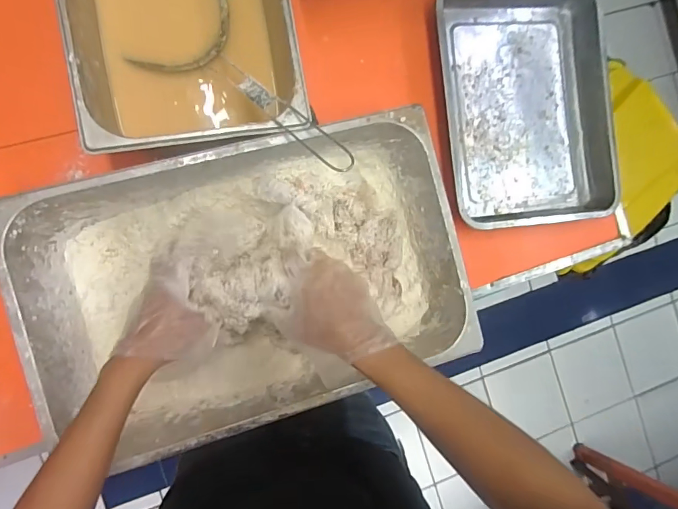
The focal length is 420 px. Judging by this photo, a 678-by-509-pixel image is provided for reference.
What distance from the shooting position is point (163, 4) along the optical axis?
1.840ft

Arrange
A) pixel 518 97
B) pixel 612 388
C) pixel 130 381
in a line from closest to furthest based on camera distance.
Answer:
1. pixel 130 381
2. pixel 518 97
3. pixel 612 388

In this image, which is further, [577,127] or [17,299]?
[577,127]

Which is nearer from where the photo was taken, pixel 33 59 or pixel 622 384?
pixel 33 59

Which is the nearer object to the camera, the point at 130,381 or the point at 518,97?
the point at 130,381

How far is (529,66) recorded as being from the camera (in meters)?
0.765

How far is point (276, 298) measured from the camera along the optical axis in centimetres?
50.6

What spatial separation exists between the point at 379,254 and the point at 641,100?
38.18 inches

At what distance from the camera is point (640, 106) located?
45.17 inches

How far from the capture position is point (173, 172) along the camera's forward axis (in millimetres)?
488

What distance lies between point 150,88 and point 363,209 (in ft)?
1.123

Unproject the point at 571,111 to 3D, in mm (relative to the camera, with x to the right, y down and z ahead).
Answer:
(422, -260, 792)

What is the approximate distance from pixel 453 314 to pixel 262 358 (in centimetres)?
27.1

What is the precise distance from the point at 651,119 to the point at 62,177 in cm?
135.4

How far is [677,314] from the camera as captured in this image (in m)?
1.923

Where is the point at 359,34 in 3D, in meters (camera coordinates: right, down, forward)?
(0.033, -0.365, 0.695)

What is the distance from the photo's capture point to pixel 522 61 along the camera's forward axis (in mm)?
766

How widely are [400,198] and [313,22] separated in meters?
0.326

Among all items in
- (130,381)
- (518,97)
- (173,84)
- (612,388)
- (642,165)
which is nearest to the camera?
(130,381)

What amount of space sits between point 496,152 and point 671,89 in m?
1.917

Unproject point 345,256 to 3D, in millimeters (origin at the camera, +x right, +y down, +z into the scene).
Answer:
(8, 4, 646)

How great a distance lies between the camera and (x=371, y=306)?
49.3cm

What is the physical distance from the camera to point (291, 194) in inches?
22.72
